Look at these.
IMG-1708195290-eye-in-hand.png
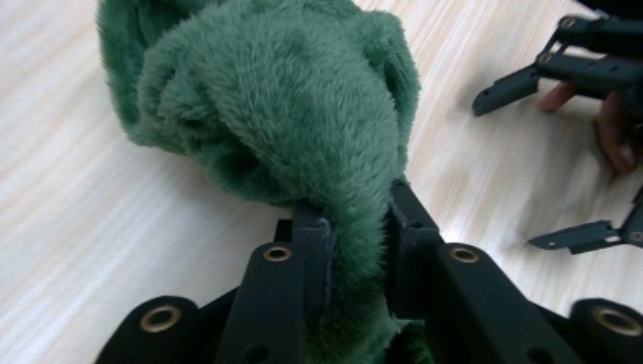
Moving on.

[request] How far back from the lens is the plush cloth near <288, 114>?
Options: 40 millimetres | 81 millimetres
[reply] 81 millimetres
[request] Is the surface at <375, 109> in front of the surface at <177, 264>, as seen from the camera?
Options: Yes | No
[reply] Yes
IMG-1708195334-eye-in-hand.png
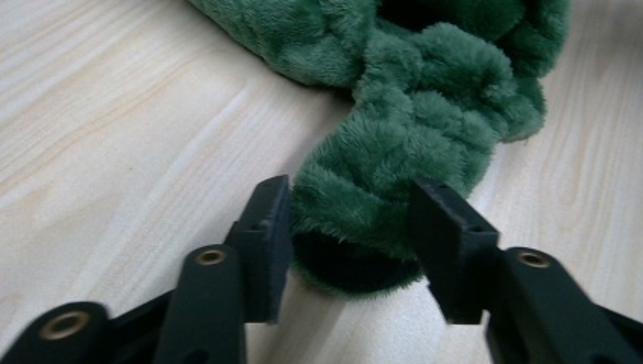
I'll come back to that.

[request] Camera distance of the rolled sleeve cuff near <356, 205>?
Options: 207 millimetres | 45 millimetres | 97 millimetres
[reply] 97 millimetres
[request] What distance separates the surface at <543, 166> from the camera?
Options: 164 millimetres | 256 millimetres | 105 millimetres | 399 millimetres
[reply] 164 millimetres
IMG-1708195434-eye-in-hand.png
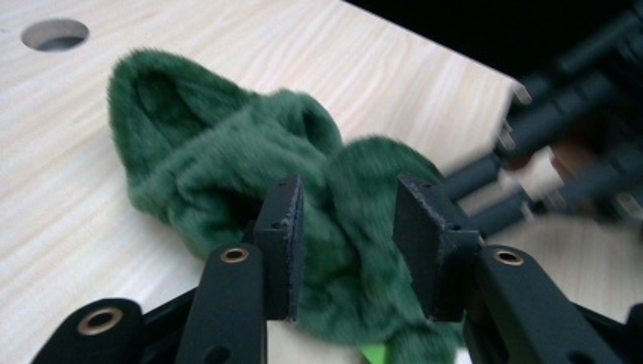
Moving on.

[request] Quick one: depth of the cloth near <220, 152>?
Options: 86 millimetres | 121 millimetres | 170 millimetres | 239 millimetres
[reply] 170 millimetres
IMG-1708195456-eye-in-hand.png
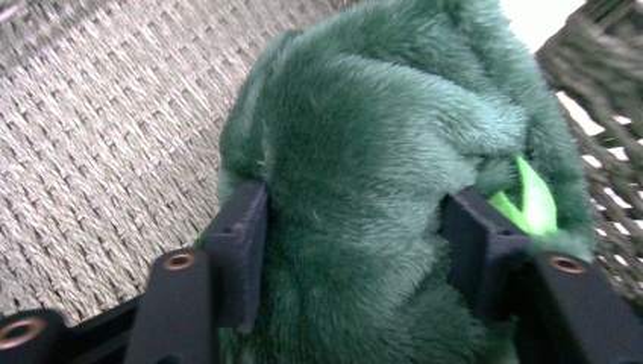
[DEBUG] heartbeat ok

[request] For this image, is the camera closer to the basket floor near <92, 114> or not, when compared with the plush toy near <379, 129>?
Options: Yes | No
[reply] No
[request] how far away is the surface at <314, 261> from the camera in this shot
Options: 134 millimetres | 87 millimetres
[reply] 87 millimetres
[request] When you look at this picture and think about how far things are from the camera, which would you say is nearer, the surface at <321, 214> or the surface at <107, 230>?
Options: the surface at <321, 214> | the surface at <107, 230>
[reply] the surface at <321, 214>
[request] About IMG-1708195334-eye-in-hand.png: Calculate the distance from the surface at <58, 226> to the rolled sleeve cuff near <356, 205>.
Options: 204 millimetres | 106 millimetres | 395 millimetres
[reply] 106 millimetres
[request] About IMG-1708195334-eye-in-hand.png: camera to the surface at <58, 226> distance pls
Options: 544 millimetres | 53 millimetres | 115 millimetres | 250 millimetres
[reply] 115 millimetres
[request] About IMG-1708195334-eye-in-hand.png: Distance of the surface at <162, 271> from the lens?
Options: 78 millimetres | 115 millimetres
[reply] 115 millimetres
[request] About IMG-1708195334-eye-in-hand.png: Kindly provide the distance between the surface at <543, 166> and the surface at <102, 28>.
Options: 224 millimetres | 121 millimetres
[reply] 224 millimetres
